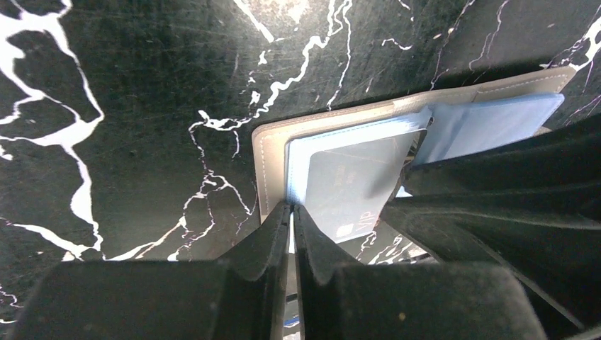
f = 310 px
Could you check which is nearer to the camera, the surface at <183, 254> or the flat grey folding card holder seen at <271, 159>? Answer in a sentence. That would be the flat grey folding card holder seen at <271, 159>.
Range to the surface at <254, 214> (millimetres)? Tell me briefly. Maybe 155 mm.
closest to cam between the surface at <196, 175> and the surface at <432, 142>? Answer in a sentence. The surface at <196, 175> is closer to the camera.
What is the depth value of the surface at <545, 262> (millimetres)? Tell me briefly. Depth: 110 mm.
